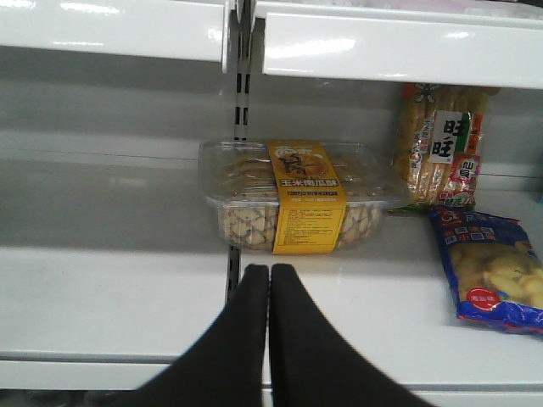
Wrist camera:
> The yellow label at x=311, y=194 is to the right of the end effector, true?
yes
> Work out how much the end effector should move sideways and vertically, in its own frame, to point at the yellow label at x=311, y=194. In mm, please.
right 45 millimetres / down 94 millimetres
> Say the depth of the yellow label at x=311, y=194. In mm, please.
approximately 448 millimetres
